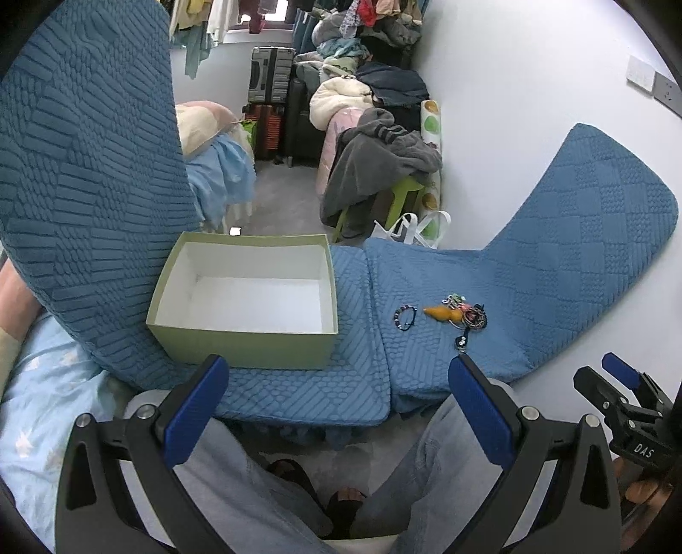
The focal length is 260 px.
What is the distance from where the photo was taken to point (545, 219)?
46.0cm

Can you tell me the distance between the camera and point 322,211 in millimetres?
1151

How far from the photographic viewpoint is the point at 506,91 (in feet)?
1.86

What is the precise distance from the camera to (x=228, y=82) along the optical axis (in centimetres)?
155.5

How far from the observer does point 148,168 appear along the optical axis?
275 millimetres

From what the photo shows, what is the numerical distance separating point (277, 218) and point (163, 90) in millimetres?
1023

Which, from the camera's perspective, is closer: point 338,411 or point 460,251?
point 338,411

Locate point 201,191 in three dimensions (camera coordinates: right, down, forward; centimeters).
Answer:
(-29.3, -19.5, 48.7)

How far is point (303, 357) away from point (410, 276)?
31.3 centimetres

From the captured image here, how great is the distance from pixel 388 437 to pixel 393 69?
63.53 inches

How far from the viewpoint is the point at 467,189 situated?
867 millimetres

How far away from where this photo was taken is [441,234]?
82.3cm

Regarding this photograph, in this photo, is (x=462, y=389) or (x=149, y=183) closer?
(x=462, y=389)

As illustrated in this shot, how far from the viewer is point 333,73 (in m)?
1.15

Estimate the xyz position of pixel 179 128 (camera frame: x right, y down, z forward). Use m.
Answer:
(-0.332, -0.323, 0.407)

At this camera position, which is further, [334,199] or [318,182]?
[318,182]

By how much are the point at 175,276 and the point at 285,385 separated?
0.23 m

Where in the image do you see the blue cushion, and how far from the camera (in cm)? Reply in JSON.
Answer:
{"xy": [298, 383], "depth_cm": 35.3}
